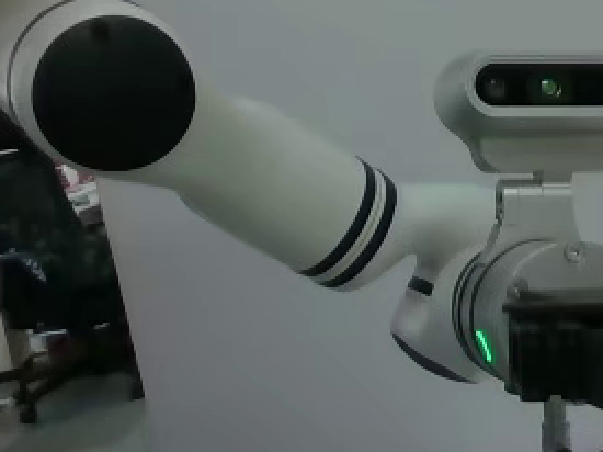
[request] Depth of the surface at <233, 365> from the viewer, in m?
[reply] The depth is 0.908 meters.
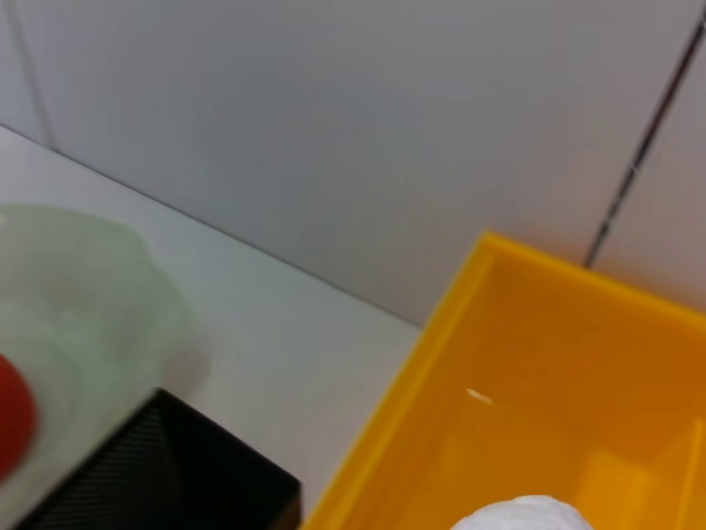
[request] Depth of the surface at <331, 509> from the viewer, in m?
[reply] The depth is 0.249 meters.
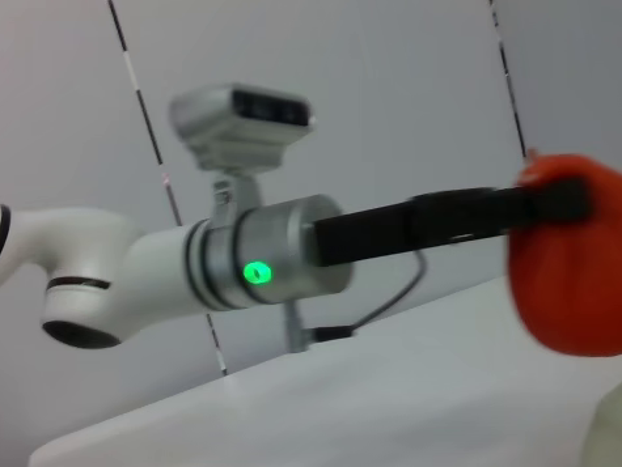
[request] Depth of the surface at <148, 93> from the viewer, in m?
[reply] The depth is 0.819 meters.
